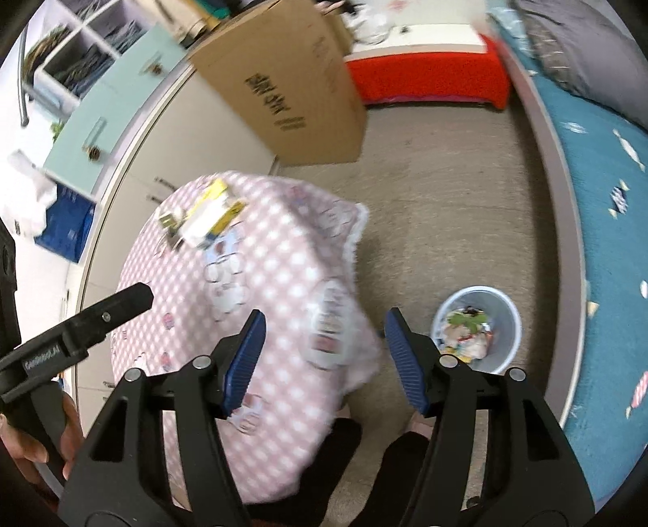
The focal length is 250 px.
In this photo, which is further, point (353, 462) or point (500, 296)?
point (353, 462)

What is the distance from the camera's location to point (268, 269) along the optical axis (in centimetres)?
27.3

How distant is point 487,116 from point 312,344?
4.473 feet

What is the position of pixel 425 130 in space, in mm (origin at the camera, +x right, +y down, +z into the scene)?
(491, -594, 1075)

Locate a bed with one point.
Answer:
[599, 226]

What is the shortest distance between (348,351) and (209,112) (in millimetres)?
1059

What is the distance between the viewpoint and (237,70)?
71.0 cm

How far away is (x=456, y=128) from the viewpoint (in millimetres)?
1011

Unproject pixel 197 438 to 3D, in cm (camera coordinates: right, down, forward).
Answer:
(-3.2, 4.6, 4.2)

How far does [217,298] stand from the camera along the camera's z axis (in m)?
0.29

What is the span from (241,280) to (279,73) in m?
0.81

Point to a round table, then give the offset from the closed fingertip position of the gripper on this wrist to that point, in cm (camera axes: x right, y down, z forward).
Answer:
[259, 283], offset (-7.7, 0.2, 14.3)

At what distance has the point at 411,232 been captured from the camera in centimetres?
95.1

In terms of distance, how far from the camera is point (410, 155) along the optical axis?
3.496 ft

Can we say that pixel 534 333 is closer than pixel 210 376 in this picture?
No

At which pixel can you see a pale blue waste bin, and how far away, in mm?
(478, 328), 651 mm

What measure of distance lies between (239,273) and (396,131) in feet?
3.81

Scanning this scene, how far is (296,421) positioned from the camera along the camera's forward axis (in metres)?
0.20

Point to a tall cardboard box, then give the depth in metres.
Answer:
[292, 89], 0.806 metres

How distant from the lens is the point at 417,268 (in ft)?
2.93

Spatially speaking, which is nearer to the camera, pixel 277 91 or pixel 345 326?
pixel 345 326
